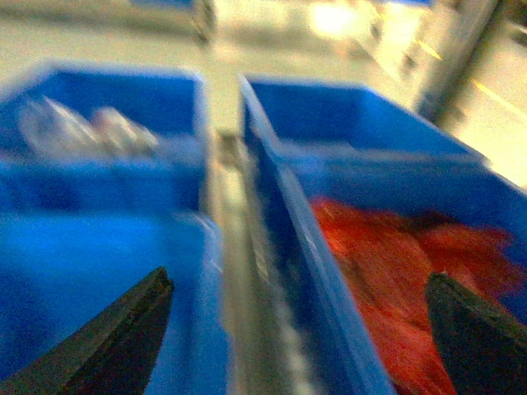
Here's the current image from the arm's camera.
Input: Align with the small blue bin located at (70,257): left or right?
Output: Left for the small blue bin located at (70,257).
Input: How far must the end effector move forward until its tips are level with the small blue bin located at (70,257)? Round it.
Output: Estimated 16 centimetres.
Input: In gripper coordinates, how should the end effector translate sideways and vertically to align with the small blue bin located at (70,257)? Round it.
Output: Move 20 centimetres left and 13 centimetres down.
